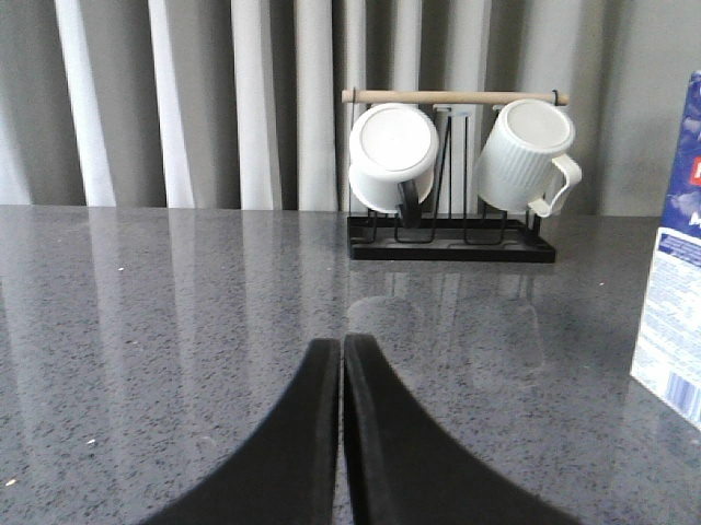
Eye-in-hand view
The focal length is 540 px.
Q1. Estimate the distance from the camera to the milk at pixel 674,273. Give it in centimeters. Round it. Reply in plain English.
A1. About 33 centimetres from the camera.

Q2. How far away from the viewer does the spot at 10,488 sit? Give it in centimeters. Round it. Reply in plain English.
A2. Its depth is about 26 centimetres.

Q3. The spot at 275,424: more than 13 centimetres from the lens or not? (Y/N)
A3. N

